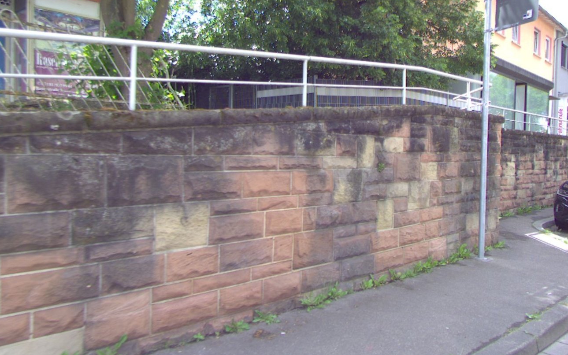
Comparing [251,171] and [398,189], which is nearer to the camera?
[251,171]

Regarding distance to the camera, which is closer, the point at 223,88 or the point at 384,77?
the point at 384,77

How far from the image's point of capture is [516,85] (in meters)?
17.2

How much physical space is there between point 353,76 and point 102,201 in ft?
31.6

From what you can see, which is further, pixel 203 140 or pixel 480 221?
pixel 480 221

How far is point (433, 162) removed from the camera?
5068mm

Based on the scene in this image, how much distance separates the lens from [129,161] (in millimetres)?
2708

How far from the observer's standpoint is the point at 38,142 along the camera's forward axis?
2.38m

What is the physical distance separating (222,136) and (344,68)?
8180 millimetres

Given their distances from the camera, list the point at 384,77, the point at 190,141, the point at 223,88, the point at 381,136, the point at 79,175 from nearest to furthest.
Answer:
the point at 79,175
the point at 190,141
the point at 381,136
the point at 384,77
the point at 223,88

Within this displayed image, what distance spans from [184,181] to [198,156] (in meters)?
0.20

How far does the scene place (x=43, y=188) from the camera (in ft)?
7.83

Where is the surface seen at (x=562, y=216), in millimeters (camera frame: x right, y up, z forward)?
(5485, -733, 8624)

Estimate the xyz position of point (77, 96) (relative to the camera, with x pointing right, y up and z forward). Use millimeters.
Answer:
(-2258, 857, 4763)

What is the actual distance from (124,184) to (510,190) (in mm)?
9029

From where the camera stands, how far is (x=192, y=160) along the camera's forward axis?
2.98 m

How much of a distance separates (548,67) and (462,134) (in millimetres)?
20554

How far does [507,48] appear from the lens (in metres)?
17.8

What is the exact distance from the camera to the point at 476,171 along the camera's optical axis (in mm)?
5742

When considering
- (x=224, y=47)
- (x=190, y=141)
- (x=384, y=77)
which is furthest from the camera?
(x=384, y=77)

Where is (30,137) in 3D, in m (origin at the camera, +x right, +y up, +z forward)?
(-1.37, 0.21, 2.36)

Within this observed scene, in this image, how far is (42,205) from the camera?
241cm

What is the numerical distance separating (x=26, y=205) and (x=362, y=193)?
9.32ft
